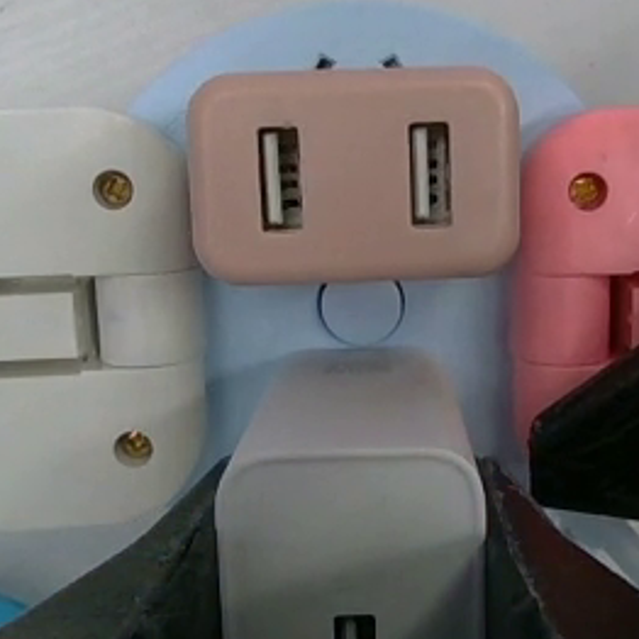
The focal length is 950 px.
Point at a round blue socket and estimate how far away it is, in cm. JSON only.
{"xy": [457, 320], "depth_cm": 16.4}
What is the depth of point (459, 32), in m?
0.182
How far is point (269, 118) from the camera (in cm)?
11.2
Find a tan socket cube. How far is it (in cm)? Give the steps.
Position in the image: (325, 174)
Edges: (192, 180), (518, 170)
Apparent size = √((518 - 192)² + (180 - 170)²) = 326 px
Actual size ≈ 3.9 cm
Distance = focal length · actual size / apparent size = 950 · 3.9 / 326 = 11.4 cm
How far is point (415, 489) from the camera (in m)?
0.110
